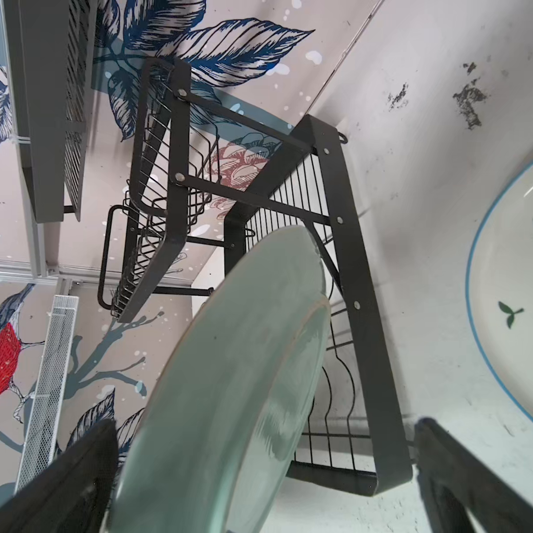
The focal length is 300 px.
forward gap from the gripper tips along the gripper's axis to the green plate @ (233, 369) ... 0.6 in
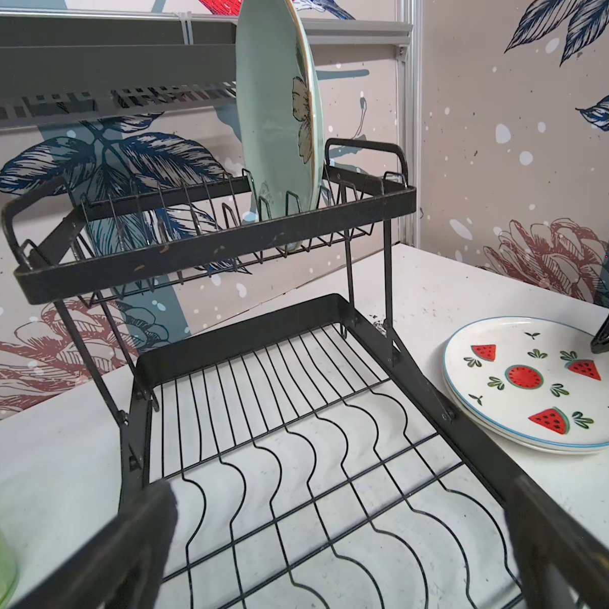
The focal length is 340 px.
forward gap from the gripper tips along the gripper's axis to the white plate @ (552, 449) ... 6.5 in
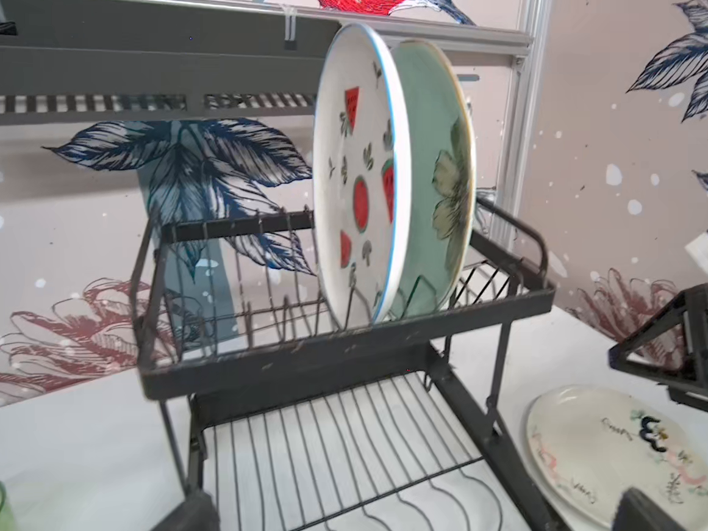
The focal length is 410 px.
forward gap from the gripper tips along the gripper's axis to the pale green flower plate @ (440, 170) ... 8.4 in
